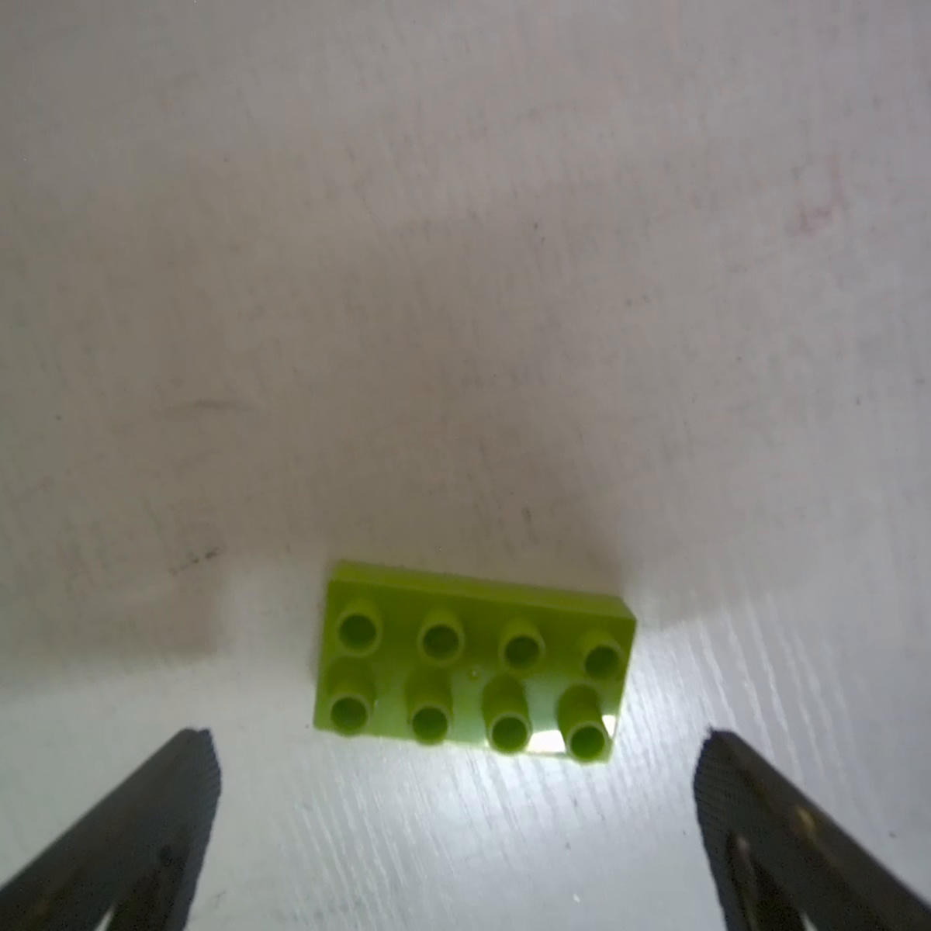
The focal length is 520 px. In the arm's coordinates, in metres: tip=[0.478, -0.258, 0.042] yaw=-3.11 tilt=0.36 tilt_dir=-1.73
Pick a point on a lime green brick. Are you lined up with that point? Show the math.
Lime green brick: at (451, 661)
Going straight down, the gripper lands at: (452, 724)
Gap right in the image ≈ -0.001 m
Gap up in the image ≈ 0.013 m
Image right, in the arm's axes = (cos(yaw), sin(yaw)) = (cos(-3.11), sin(-3.11)) = (-1.000, -0.032)
Image up, in the arm's axes = (-sin(yaw), cos(yaw)) = (0.032, -1.000)
Move = gap right × image right + gap up × image up = -0.001 × (-1.000, -0.032) + 0.013 × (0.032, -1.000) = (0.001, -0.013) m
Goal = tip + move = (0.478, -0.258) + (0.001, -0.013) = (0.479, -0.271) m
Length of the move = √(0.001² + (-0.013)²) = 0.013 m
Lined up (within 0.02 m)? 0.013 < 0.02, so yes
